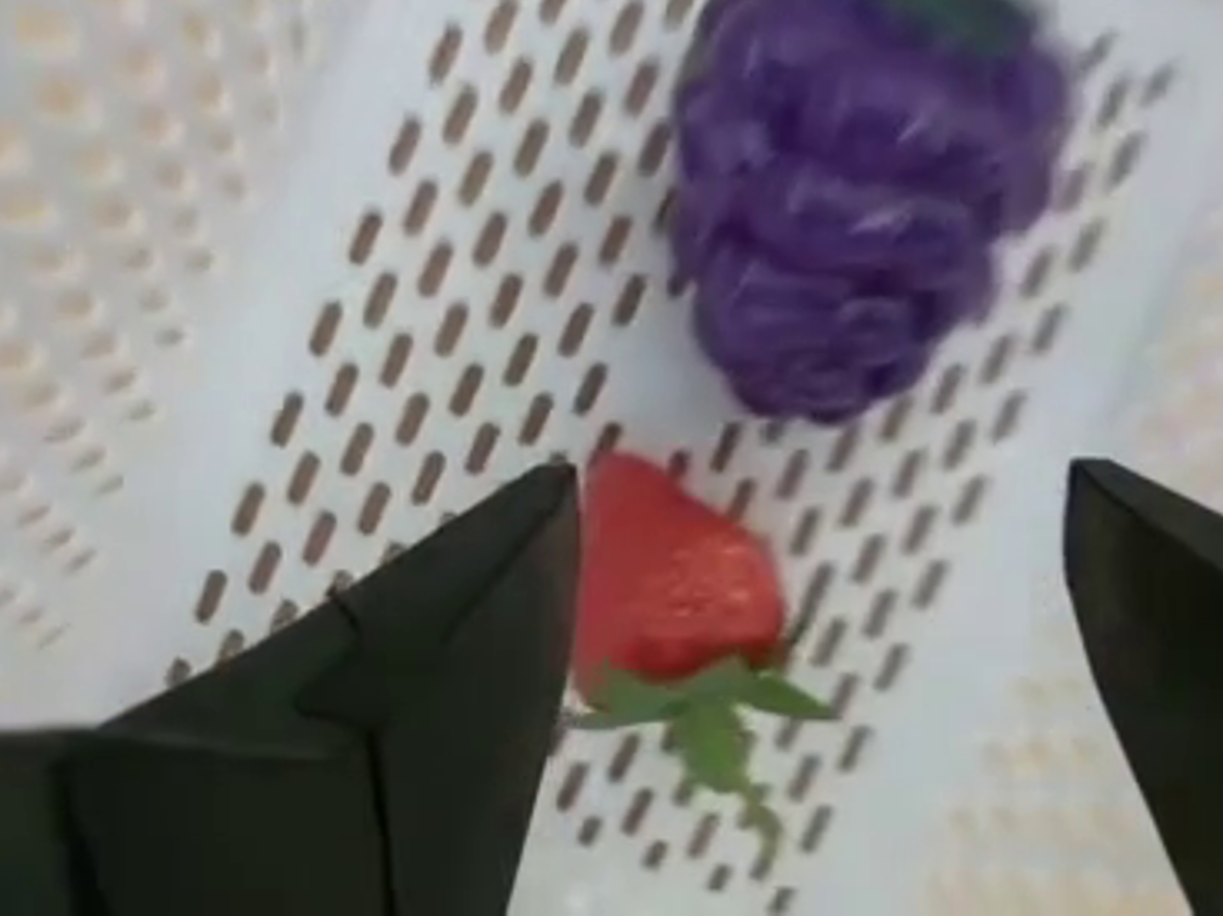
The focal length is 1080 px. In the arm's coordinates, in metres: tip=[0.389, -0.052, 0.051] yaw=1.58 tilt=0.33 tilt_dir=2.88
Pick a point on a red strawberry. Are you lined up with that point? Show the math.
Red strawberry: pixel (684, 611)
Spot straight below the gripper: (751, 428)
Error right in the picture ≈ -0.011 m
Error up in the picture ≈ -0.022 m
Picture right, in the arm's axes = (cos(yaw), sin(yaw)) = (cos(1.58), sin(1.58)) = (-0.009, 1.000)
Picture up, in the arm's axes = (-sin(yaw), cos(yaw)) = (-1.000, -0.009)
Move = error right · picture right + error up · picture up = -0.011 · (-0.009, 1.000) + (-0.022) · (-1.000, -0.009) = (0.022, -0.011) m
Target = tip + move = (0.389, -0.052) + (0.022, -0.011) = (0.411, -0.063) m
Distance to move = √(0.022² + (-0.011)²) = 0.025 m
Lined up (within 0.02 m)? 0.025 ≥ 0.02, so no
